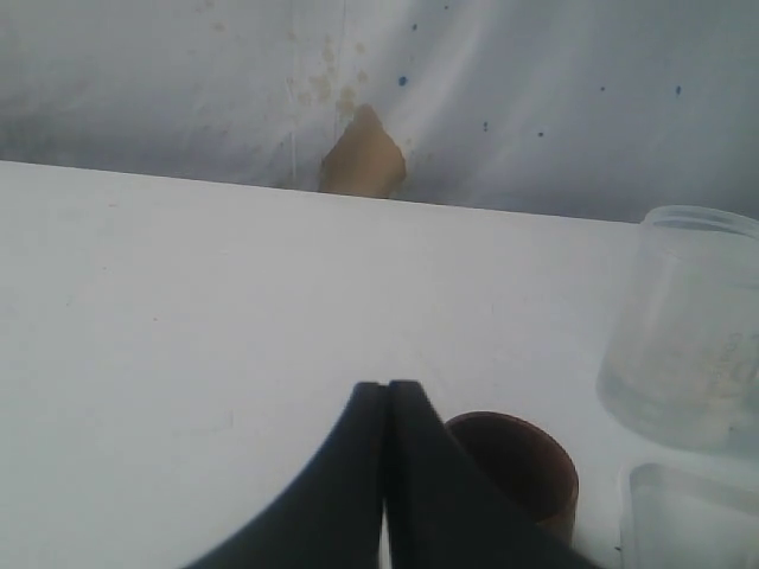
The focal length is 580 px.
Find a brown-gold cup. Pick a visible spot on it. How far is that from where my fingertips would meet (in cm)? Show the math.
Where the fingertips would meet: pixel (385, 414), depth ≈ 12.0 cm
Brown-gold cup: pixel (522, 462), depth ≈ 28.4 cm
Forward = object depth − fingertip depth = 28.4 − 12.0 = 16.4 cm
Right of the fingertips ≈ 6.8 cm
Down from the fingertips ≈ 6.7 cm
Distance = √(forward² + right² + down²) = √(16.4² + 6.8² + 6.7²) = 19.0 cm
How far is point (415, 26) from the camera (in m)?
0.68
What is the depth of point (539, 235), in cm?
68.3
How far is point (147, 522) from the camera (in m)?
0.30
